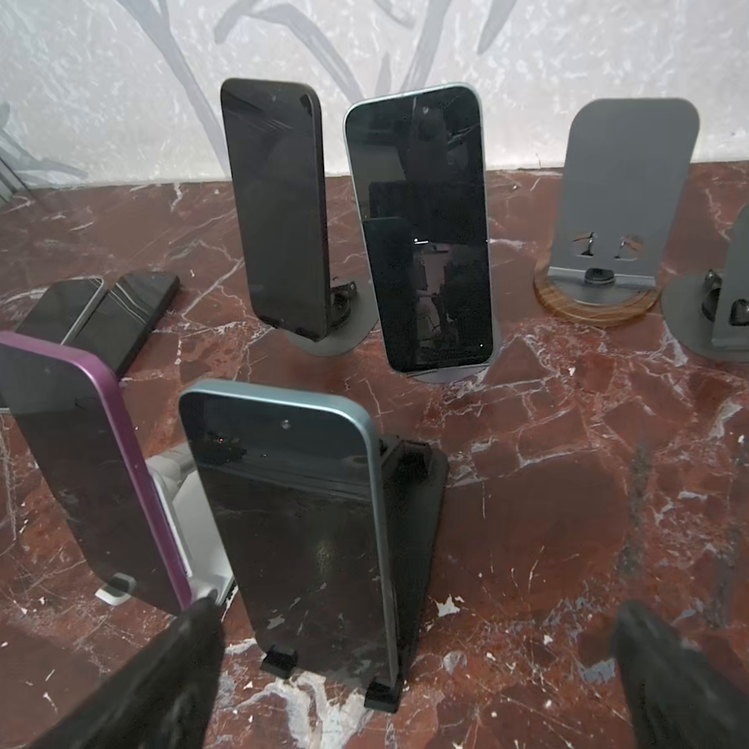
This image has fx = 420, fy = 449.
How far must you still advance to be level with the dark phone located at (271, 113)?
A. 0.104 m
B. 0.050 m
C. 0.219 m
C
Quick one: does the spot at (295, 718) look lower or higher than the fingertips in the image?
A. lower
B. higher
A
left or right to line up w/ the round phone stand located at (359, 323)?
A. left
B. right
A
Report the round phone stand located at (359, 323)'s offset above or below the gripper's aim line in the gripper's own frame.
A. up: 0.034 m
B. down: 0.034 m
B
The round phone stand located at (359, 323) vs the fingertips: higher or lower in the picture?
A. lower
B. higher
B
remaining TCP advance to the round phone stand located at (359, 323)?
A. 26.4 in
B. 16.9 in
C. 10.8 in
C
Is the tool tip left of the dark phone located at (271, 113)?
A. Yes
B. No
B
